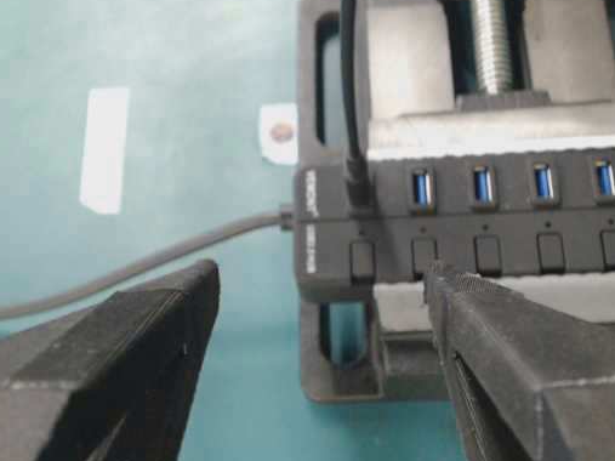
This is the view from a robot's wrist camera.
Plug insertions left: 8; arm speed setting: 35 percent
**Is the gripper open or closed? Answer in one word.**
Open

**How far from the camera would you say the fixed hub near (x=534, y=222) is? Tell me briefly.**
Roughly 261mm.

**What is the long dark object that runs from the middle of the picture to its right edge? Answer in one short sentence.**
It is a USB hub with a row of ports.

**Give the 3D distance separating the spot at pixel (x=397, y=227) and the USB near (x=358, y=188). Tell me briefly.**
Straight line: 21mm.

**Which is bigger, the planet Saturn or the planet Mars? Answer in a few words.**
Saturn is bigger

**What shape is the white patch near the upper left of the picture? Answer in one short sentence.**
It is roughly a tall, narrow rectangle.

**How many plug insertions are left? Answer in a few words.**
8 insertions

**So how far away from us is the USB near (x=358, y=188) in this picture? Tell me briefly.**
Approximately 256mm.

